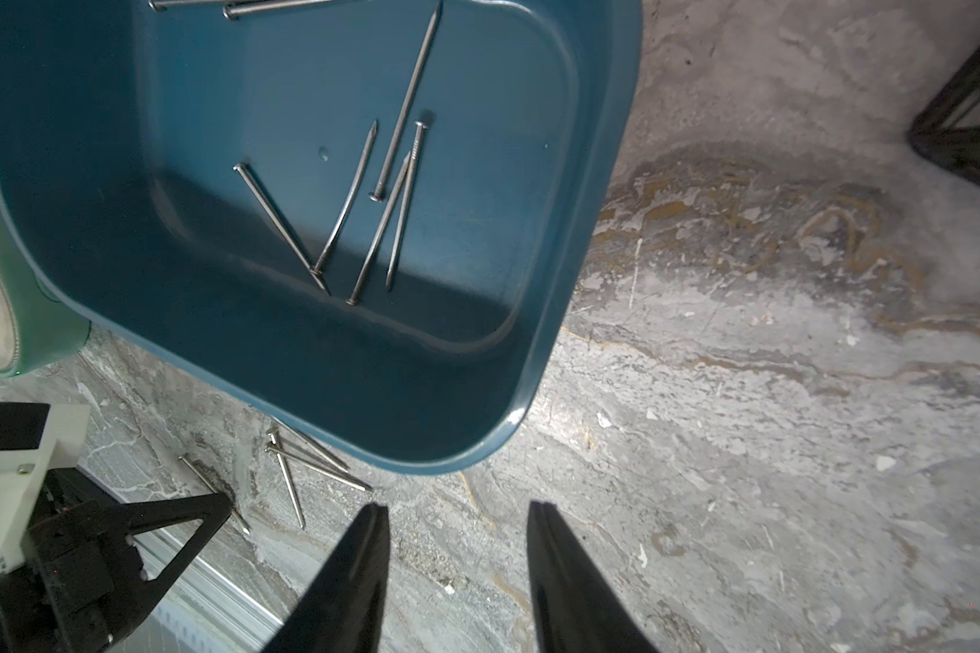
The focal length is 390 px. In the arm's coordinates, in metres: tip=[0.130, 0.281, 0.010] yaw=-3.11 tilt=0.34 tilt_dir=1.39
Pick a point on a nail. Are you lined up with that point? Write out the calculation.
Nail: pixel (404, 111)
Where the gripper would land: (490, 233)
Gap right in the picture: about -0.040 m
Gap up in the picture: about 0.037 m
Picture right, in the arm's axes = (cos(yaw), sin(yaw)) = (cos(-3.11), sin(-3.11)) = (-1.000, -0.032)
Picture up, in the arm's axes = (-sin(yaw), cos(yaw)) = (0.032, -1.000)
Move = gap right * picture right + gap up * picture up = -0.040 * (-1.000, -0.032) + 0.037 * (0.032, -1.000) = (0.041, -0.036) m
Target = tip + move = (0.130, 0.281) + (0.041, -0.036) = (0.171, 0.245) m
Distance to move = sqrt(0.041^2 + (-0.036)^2) = 0.055 m
Lined up (within 0.02 m)? 0.055 >= 0.02, so no
